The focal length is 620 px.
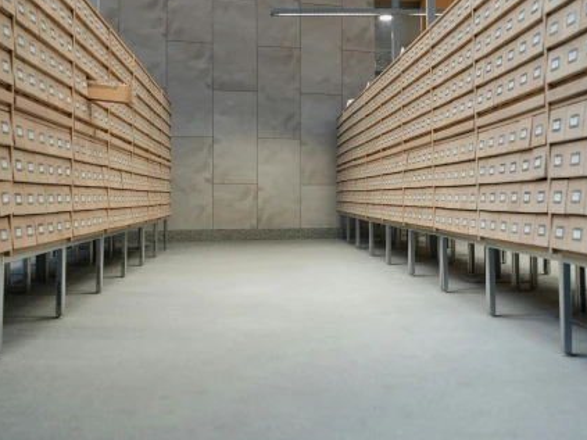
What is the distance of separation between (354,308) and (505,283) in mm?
2444

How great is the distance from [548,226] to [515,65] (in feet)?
3.71

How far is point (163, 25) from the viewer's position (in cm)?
1200

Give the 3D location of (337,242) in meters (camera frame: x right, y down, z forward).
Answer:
(0.86, 0.42, 12.29)

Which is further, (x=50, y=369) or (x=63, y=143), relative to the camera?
(x=63, y=143)

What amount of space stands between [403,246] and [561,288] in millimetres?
7662

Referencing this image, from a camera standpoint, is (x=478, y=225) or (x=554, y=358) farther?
(x=478, y=225)

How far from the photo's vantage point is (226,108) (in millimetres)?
12406

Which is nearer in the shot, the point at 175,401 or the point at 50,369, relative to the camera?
the point at 175,401

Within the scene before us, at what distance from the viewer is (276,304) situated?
5.46 metres

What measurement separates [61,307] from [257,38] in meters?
8.80

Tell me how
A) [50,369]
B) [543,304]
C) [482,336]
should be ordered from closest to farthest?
[50,369], [482,336], [543,304]

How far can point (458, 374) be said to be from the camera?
3373mm

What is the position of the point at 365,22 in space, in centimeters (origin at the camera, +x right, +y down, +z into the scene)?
(151, -415, 1284)

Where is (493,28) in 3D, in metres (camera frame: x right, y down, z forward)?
(1.46, -1.41, 4.52)

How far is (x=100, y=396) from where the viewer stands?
297 cm

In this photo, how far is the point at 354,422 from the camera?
2624 millimetres

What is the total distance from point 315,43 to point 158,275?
7111 millimetres

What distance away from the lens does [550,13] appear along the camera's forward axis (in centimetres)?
363

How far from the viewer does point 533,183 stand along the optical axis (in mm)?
3965

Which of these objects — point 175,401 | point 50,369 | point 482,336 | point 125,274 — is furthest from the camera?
point 125,274

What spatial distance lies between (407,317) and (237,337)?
145 centimetres

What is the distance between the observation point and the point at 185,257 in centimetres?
961
